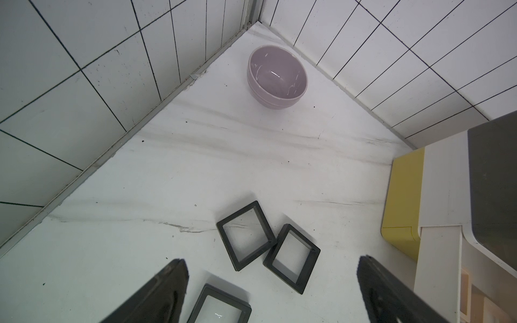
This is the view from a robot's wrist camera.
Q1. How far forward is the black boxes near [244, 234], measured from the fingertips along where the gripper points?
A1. The black boxes near [244, 234]: 141mm.

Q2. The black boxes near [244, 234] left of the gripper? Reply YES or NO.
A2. YES

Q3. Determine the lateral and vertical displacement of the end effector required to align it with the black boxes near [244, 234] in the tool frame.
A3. The gripper should go 34mm left and 133mm down.

